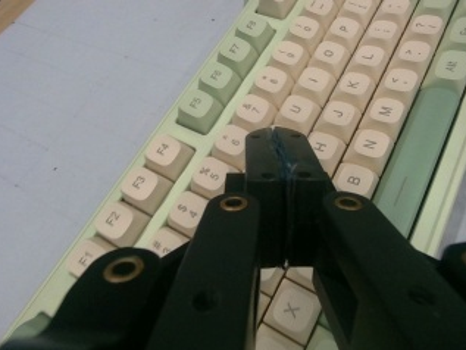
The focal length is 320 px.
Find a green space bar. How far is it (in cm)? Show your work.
Position in the image: (406, 178)
Opposite edges: (395, 149), (435, 165)
Apparent span = √((435 − 395)² + (165 − 149)²) = 43 px
Actual span ≈ 1.8 cm
Distance from the camera = focal length × actual span / apparent span = 320 × 1.8 / 43 = 13.4 cm
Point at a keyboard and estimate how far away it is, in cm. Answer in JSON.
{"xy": [362, 72], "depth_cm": 15.8}
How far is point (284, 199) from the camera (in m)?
0.09
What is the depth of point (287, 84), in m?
0.16
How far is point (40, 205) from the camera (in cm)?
19.9
